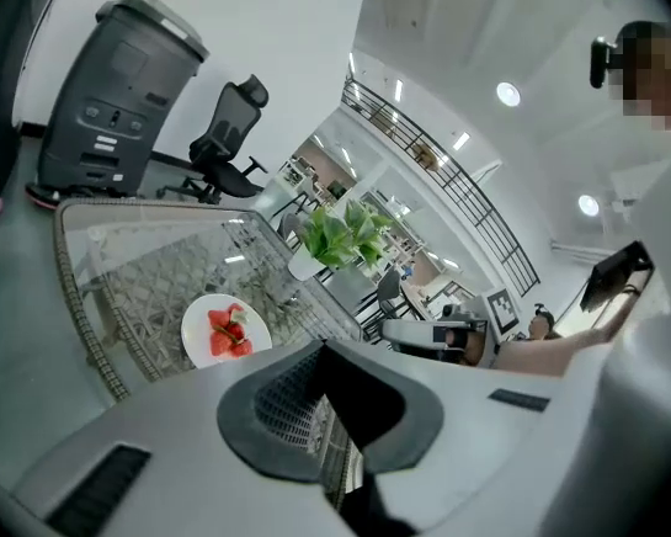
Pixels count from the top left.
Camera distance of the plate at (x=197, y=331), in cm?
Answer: I'd say 23 centimetres.
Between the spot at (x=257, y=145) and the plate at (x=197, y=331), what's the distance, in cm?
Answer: approx 254 centimetres
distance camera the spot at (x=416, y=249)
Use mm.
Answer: Maybe 4448 millimetres.
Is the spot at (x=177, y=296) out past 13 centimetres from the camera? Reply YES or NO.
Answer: YES
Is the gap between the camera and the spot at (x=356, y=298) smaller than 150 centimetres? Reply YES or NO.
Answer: NO
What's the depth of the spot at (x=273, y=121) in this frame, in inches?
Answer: Approximately 71 inches.
